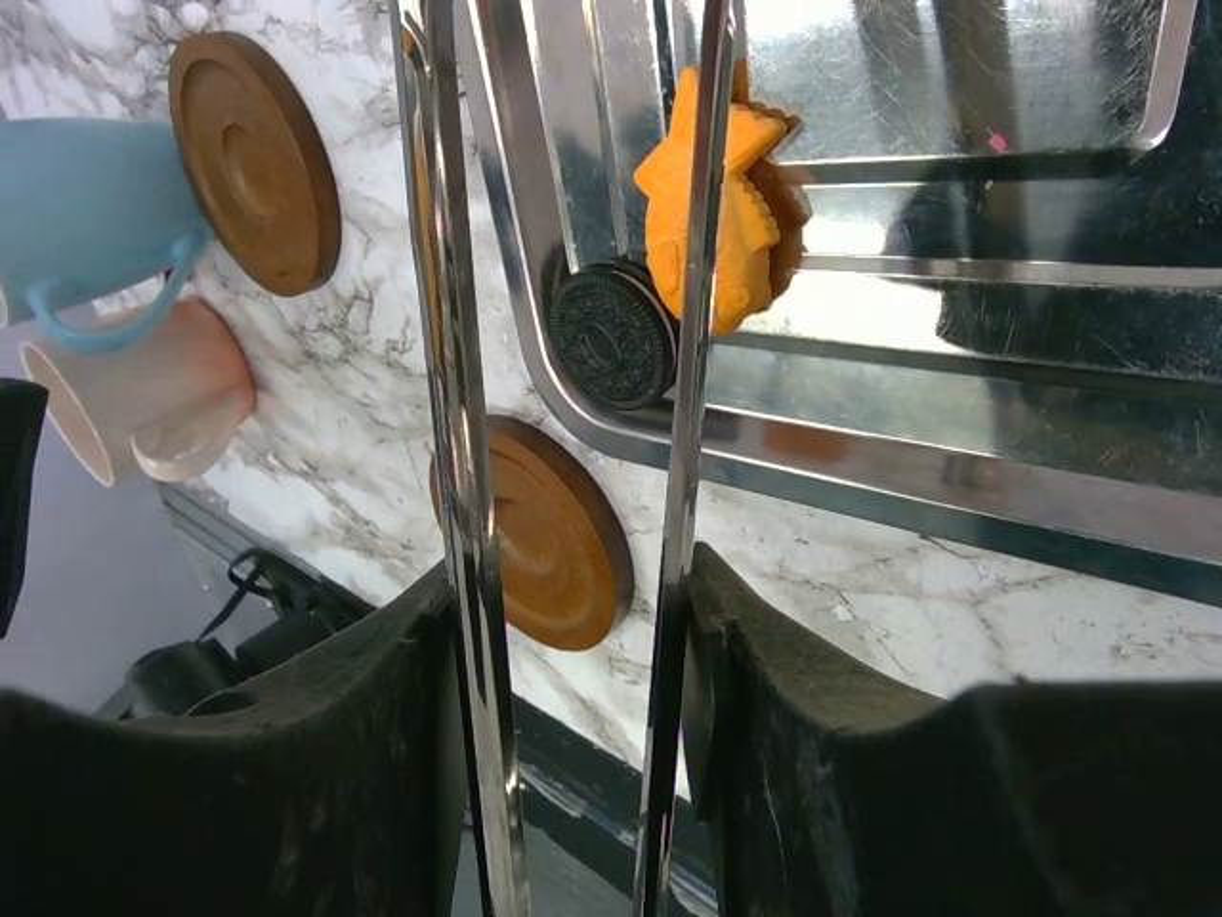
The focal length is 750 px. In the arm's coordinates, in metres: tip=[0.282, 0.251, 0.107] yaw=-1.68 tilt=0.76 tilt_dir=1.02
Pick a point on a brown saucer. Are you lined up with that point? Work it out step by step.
Brown saucer: pixel (566, 562)
Going straight down, the gripper lands at: (802, 388)
Offset right in the image ≈ -0.086 m
Offset up in the image ≈ -0.105 m
Image right, in the arm's axes = (cos(yaw), sin(yaw)) = (cos(-1.68), sin(-1.68)) = (-0.109, -0.994)
Image up, in the arm's axes = (-sin(yaw), cos(yaw)) = (0.994, -0.109)
Move = offset right × image right + offset up × image up = -0.086 × (-0.109, -0.994) + (-0.105) × (0.994, -0.109) = (-0.095, 0.097) m
Goal = tip + move = (0.282, 0.251) + (-0.095, 0.097) = (0.187, 0.348) m
Distance to move = √((-0.095)² + 0.097²) = 0.136 m
Lined up (within 0.02 m)? 0.136 ≥ 0.02, so no
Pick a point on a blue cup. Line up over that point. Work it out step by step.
Blue cup: pixel (100, 211)
Going straight down, the gripper lands at: (802, 388)
Offset right in the image ≈ -0.313 m
Offset up in the image ≈ 0.008 m
Image right, in the arm's axes = (cos(yaw), sin(yaw)) = (cos(-1.68), sin(-1.68)) = (-0.109, -0.994)
Image up, in the arm's axes = (-sin(yaw), cos(yaw)) = (0.994, -0.109)
Move = offset right × image right + offset up × image up = -0.313 × (-0.109, -0.994) + 0.008 × (0.994, -0.109) = (0.042, 0.310) m
Goal = tip + move = (0.282, 0.251) + (0.042, 0.310) = (0.324, 0.561) m
Distance to move = √(0.042² + 0.310²) = 0.313 m
Lined up before moving (within 0.02 m)? 0.313 ≥ 0.02, so no
